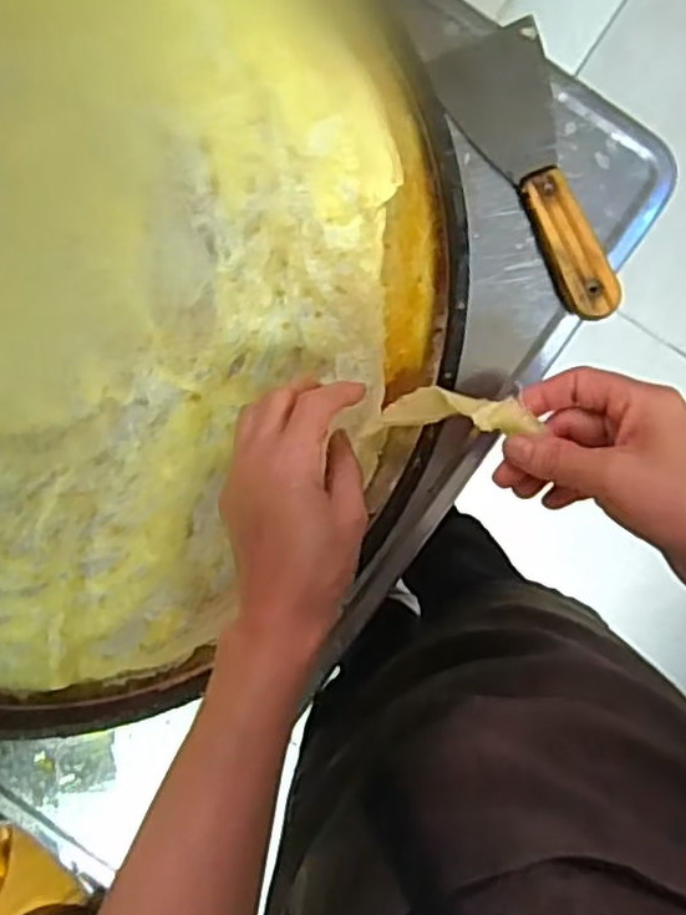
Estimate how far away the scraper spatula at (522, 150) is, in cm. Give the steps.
Edge pixels: (489, 32), (587, 322)
Physical size ≈ 18.5 cm
Size in pixels = √((587 − 489)² + (322 − 32)²) = 306 px
Focal length ≈ 820 px
Depth = focal length × physical size ÷ size in pixels = 820 × 18.5 ÷ 306 = 49.6 cm
